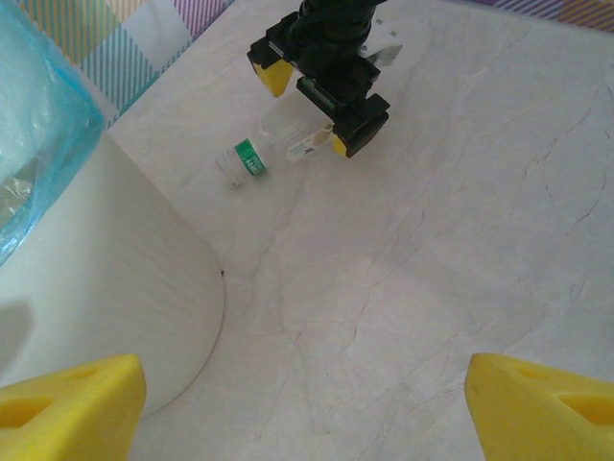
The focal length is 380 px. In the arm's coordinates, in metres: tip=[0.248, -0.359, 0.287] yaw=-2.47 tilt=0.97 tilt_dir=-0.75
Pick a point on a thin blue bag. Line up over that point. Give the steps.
Thin blue bag: at (52, 122)
Spot straight below the gripper: (368, 416)
Offset right in the image ≈ -0.118 m
Offset up in the image ≈ 0.114 m
Image right, in the arm's axes = (cos(yaw), sin(yaw)) = (cos(-2.47), sin(-2.47)) = (-0.783, -0.622)
Image up, in the arm's axes = (-sin(yaw), cos(yaw)) = (0.622, -0.783)
Move = offset right × image right + offset up × image up = -0.118 × (-0.783, -0.622) + 0.114 × (0.622, -0.783) = (0.163, -0.016) m
Target = tip + move = (0.248, -0.359) + (0.163, -0.016) = (0.411, -0.375) m
Distance to move = √(0.163² + (-0.016)²) = 0.164 m
Already lined up (within 0.02 m)? 0.164 ≥ 0.02, so no
